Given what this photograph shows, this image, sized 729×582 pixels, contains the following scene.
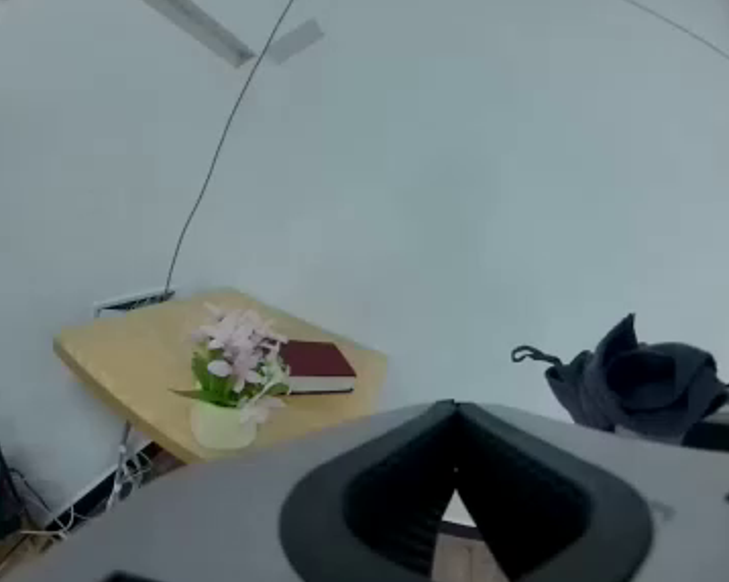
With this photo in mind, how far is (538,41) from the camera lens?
670mm

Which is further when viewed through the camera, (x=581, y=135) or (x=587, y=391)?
(x=581, y=135)

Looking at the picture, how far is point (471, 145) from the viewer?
31.57 inches

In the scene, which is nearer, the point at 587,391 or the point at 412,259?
the point at 587,391

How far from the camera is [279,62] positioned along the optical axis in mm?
919

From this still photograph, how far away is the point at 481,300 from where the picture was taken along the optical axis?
876 millimetres

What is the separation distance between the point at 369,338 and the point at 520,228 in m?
0.583

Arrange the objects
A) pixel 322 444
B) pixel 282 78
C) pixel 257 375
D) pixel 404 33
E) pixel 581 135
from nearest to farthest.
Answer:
pixel 322 444
pixel 257 375
pixel 581 135
pixel 404 33
pixel 282 78

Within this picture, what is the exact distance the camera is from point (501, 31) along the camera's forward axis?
70.0cm

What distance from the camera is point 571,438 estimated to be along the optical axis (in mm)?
72

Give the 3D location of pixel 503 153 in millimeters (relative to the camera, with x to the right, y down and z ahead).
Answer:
(395, -406, 777)

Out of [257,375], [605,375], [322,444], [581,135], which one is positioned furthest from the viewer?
[581,135]

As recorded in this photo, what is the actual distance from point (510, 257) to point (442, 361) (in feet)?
1.275

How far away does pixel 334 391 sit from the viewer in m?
0.722

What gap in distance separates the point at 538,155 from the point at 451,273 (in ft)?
1.477

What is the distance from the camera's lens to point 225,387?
44.3 centimetres

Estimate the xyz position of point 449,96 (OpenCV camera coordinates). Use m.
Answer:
(0.229, -0.590, 0.794)

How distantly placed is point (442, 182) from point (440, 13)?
590mm

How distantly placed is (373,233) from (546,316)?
0.595 metres

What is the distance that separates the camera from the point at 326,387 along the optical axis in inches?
27.82

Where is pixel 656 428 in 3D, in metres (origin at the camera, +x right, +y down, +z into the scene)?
(0.121, 0.067, 0.092)

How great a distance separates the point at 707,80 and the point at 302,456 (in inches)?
57.35

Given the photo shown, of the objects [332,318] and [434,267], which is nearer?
[434,267]
